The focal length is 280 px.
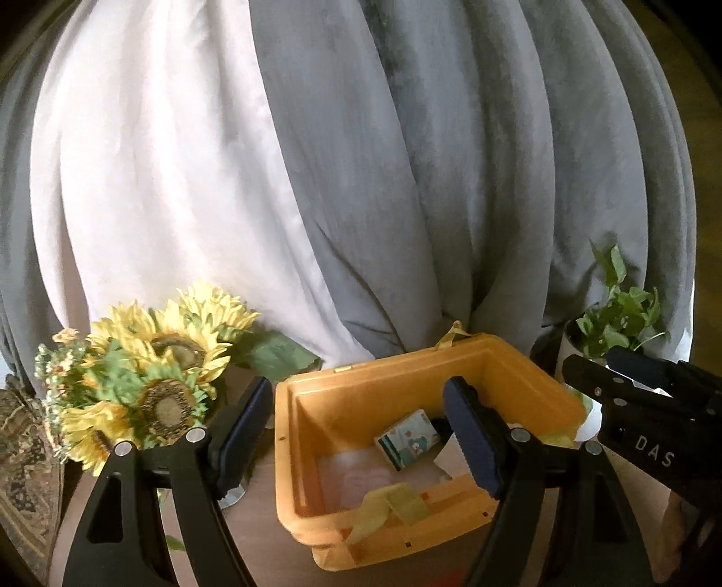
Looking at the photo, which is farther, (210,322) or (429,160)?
(429,160)

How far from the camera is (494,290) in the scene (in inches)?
13.18

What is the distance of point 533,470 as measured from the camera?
5.5 centimetres

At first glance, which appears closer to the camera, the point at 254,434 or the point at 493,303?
the point at 254,434

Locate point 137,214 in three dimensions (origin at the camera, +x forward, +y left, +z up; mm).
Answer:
(252, 275, 117)

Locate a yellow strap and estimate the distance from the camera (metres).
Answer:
[388, 504], 0.150 metres

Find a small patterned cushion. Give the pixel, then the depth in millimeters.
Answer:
[409,438], 311 millimeters

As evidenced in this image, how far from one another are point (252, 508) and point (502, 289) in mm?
435

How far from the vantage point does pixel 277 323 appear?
1.119ft

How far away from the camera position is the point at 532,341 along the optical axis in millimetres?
373

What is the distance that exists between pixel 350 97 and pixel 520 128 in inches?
7.53

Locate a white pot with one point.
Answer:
[568, 350]

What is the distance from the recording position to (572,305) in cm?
38.4

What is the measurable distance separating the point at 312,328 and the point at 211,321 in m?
0.146

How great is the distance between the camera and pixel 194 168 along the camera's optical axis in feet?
0.796

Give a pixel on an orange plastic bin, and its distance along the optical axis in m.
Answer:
(343, 393), 0.317 m

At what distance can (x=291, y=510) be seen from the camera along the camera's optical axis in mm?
156

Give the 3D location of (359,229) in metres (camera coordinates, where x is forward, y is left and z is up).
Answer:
(0.306, -0.002, 0.089)

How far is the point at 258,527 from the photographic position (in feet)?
0.810

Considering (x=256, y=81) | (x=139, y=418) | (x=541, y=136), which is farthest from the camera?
(x=256, y=81)

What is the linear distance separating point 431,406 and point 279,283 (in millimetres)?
255
